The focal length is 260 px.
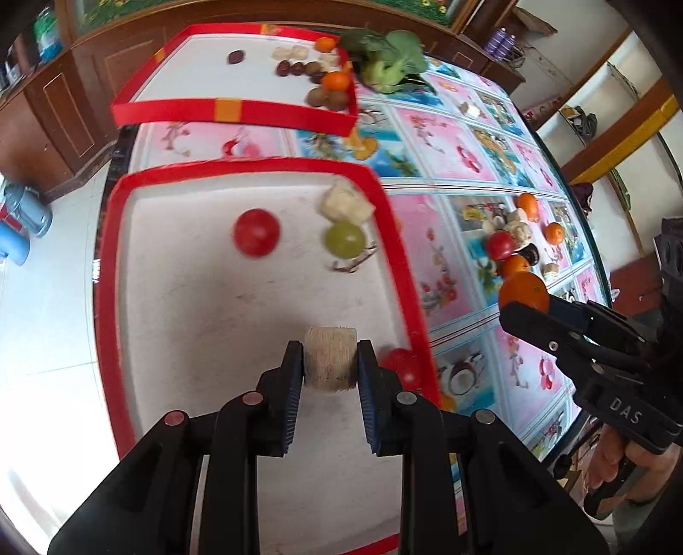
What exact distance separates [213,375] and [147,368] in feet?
0.153

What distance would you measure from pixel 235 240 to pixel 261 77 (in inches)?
9.46

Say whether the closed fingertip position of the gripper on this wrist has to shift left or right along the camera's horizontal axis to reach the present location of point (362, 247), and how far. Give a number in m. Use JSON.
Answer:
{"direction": "right", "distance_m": 0.024}

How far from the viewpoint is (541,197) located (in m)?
0.341

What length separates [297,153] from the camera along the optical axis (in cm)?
22.6

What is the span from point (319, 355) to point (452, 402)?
0.508 ft

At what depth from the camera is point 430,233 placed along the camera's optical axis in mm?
235

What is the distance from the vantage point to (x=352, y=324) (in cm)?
18.4

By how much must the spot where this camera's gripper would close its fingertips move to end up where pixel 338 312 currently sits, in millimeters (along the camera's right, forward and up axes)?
(7, 53, 12)

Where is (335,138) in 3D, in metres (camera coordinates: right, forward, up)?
(0.008, 0.245, 0.147)

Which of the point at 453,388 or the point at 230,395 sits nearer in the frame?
the point at 230,395

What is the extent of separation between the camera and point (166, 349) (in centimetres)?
14.2

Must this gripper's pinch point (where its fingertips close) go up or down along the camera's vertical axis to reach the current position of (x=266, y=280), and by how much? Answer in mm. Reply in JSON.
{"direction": "up", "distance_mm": 34}

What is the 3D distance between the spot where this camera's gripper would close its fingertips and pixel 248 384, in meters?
0.063

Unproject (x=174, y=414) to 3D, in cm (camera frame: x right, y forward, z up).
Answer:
(-4.9, 6.6, -4.3)

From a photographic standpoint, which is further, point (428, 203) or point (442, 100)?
point (442, 100)

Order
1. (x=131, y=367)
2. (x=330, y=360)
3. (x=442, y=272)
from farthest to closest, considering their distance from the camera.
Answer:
(x=442, y=272), (x=131, y=367), (x=330, y=360)

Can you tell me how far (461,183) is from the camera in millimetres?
274

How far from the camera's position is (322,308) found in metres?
0.181

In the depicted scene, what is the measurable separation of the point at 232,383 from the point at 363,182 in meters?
0.183

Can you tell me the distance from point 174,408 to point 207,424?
9.3cm

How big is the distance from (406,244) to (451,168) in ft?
0.474

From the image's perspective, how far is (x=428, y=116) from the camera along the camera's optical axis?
0.308m

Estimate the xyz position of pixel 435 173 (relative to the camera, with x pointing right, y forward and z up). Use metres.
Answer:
(0.122, 0.265, 0.121)

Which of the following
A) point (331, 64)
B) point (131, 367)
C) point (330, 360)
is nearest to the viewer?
point (330, 360)

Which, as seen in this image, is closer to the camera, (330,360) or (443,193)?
(330,360)

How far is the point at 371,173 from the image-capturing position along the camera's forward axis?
200 millimetres
